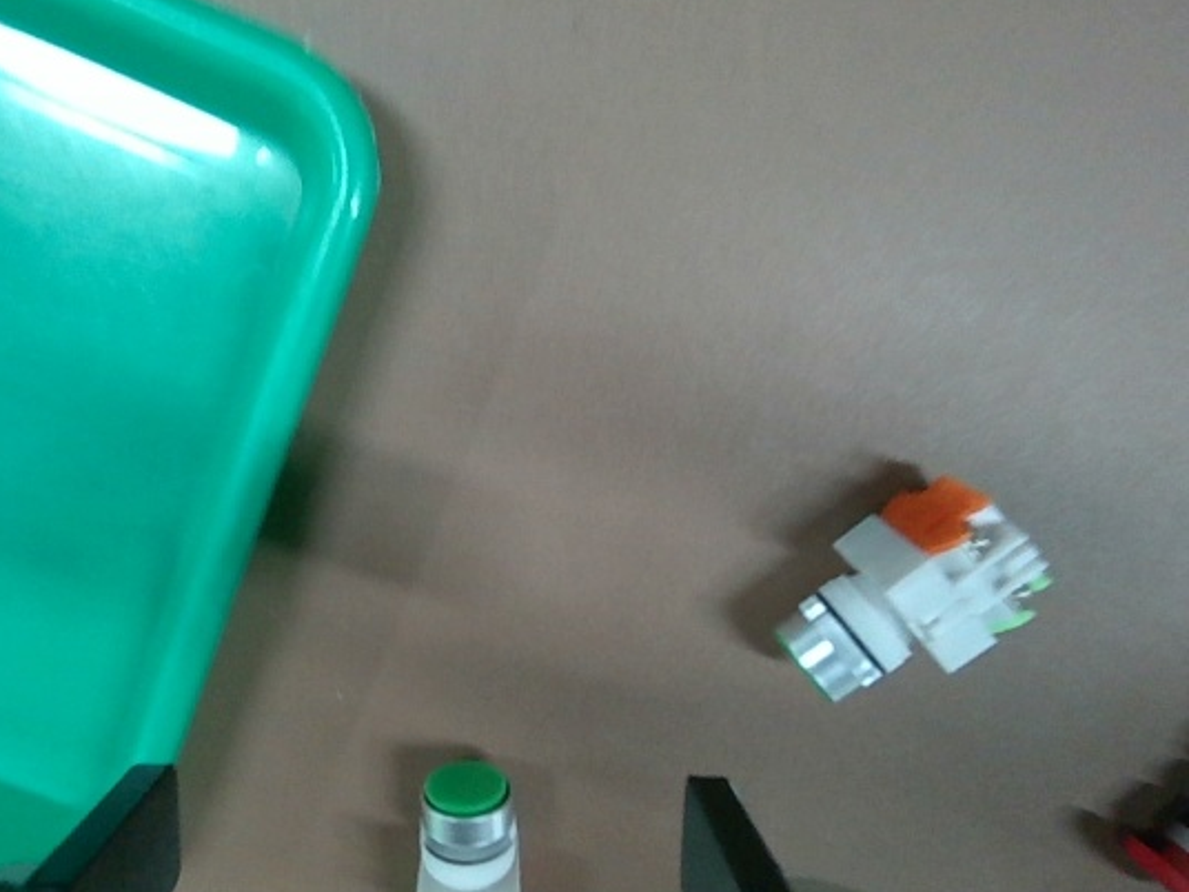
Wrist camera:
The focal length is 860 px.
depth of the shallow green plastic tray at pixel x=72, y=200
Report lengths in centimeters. 22 centimeters
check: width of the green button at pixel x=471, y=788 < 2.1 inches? yes
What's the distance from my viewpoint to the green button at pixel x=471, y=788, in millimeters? 247 millimeters
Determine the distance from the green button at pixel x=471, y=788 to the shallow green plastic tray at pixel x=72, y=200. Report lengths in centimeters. 19 centimeters
